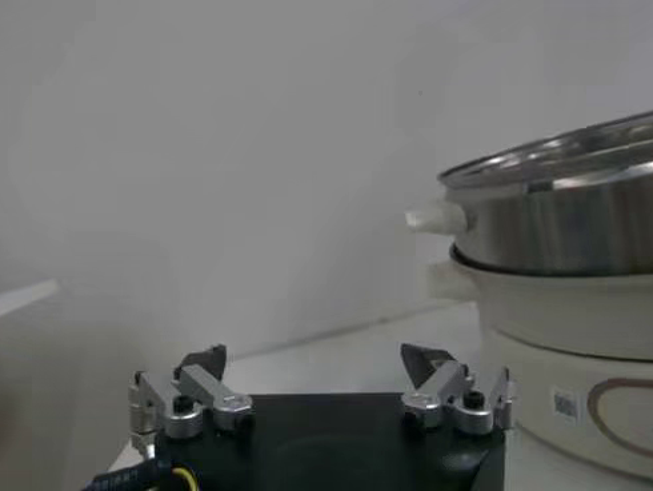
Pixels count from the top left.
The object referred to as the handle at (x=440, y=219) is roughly 5 centimeters long.
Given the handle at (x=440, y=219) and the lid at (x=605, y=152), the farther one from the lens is the handle.
